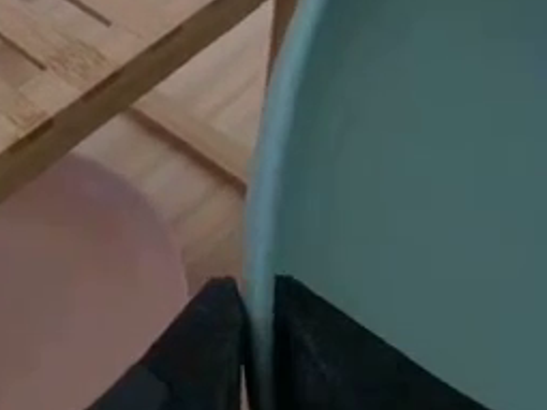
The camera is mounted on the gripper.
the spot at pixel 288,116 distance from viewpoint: 4 inches.
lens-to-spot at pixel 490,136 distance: 6 inches.
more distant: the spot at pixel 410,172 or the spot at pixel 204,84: The spot at pixel 204,84.
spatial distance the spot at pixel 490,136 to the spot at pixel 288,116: 2 inches.
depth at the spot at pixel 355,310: 5 inches.
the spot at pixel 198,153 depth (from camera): 16 inches.
